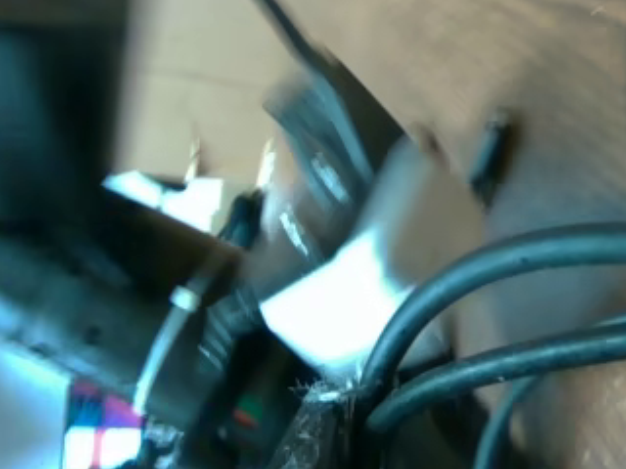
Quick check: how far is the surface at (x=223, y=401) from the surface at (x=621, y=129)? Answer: ~13.1 centimeters.
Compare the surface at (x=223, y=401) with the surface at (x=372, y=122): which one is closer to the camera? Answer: The surface at (x=372, y=122).
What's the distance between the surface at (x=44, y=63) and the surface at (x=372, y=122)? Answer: ~7.0 centimeters.
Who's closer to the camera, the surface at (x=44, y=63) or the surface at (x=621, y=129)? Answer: The surface at (x=44, y=63).
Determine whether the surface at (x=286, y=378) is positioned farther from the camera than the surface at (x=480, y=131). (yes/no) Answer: No.
